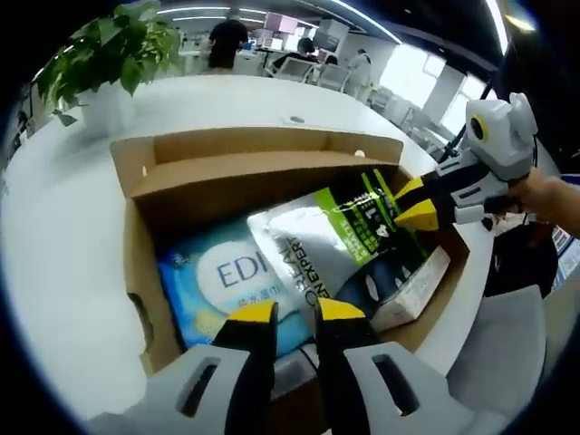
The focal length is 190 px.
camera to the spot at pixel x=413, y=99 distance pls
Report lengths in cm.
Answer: 360.4 centimetres
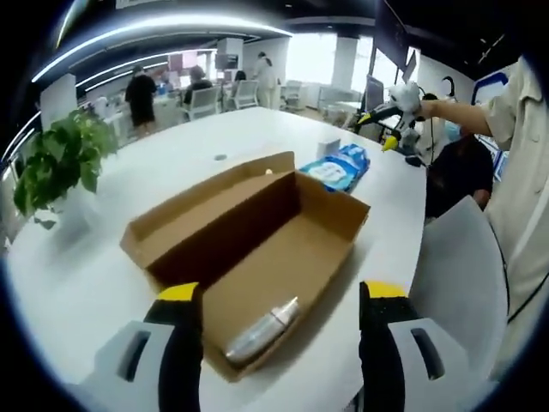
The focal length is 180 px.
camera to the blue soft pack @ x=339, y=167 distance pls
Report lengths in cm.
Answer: 46.3 centimetres
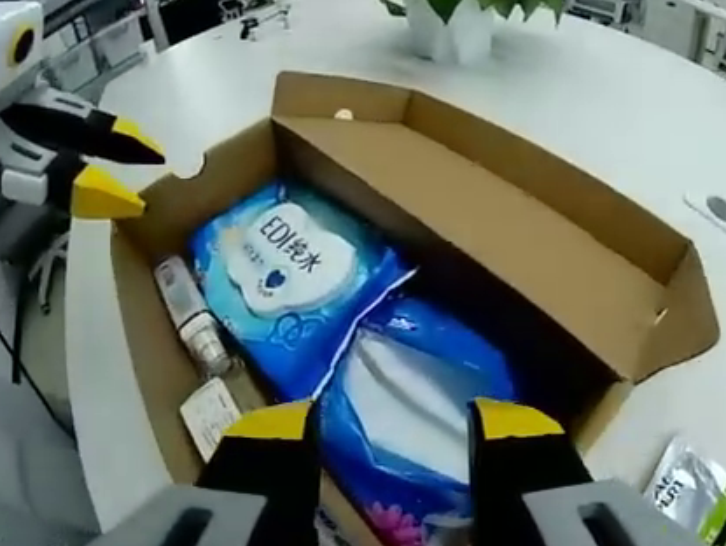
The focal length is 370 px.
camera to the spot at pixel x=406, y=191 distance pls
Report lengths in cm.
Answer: 19.7 centimetres
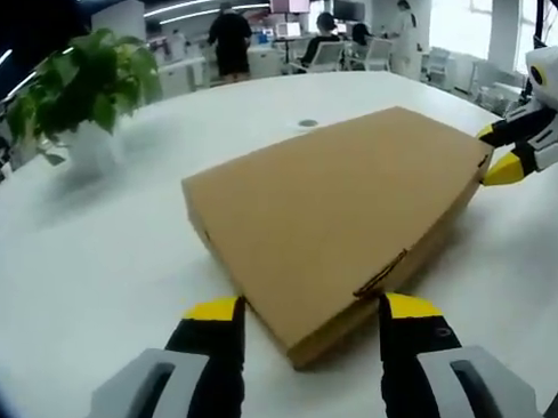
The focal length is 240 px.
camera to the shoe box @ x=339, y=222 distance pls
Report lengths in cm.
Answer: 13.3 centimetres
